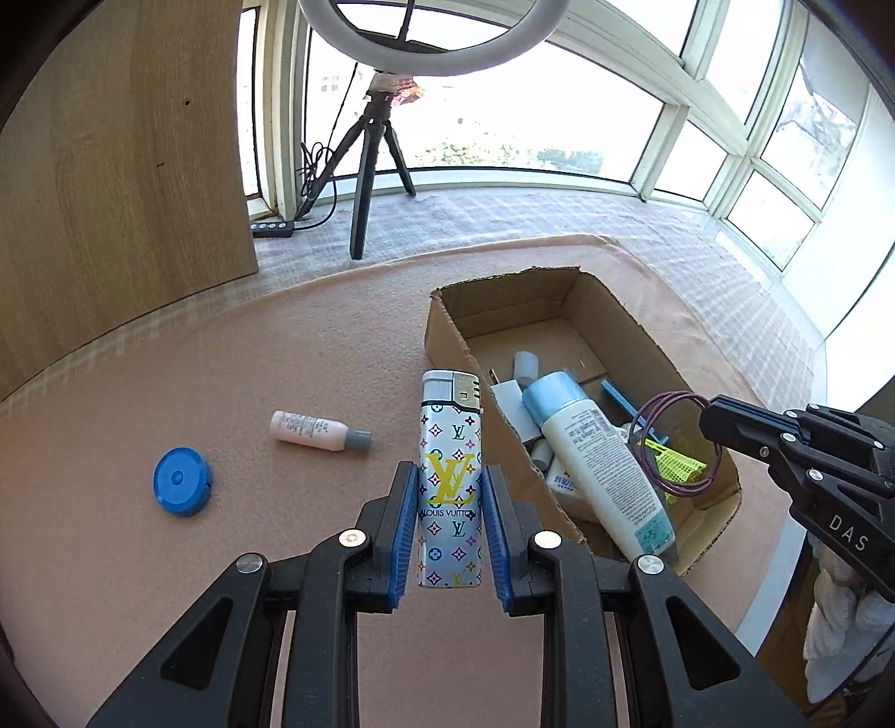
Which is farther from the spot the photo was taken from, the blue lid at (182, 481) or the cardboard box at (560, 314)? cardboard box
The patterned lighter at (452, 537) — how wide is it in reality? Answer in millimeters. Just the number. 21
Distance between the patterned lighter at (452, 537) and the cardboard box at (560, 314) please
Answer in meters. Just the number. 0.292
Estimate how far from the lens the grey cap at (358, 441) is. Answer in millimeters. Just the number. 223
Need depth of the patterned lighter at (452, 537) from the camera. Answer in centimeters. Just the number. 11.0
